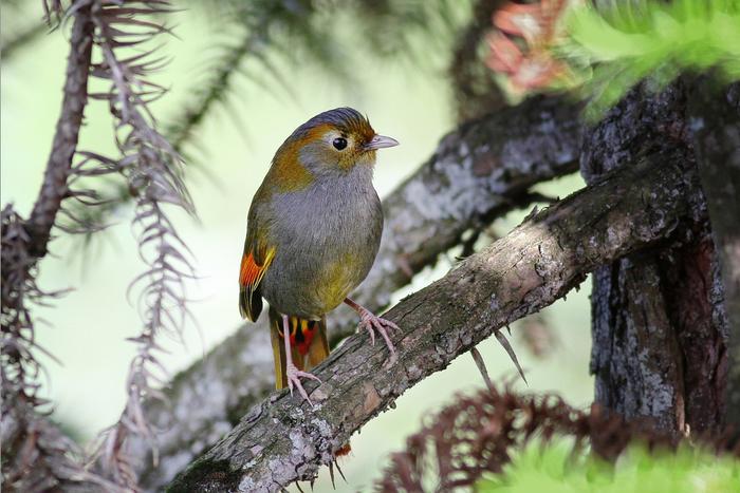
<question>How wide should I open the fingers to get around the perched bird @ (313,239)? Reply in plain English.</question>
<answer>Side to side, the width of the perched bird @ (313,239) is about 4.9 centimetres.</answer>
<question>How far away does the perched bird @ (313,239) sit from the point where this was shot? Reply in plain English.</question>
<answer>Along the camera's viewing axis, the perched bird @ (313,239) is 52.4 centimetres out.</answer>
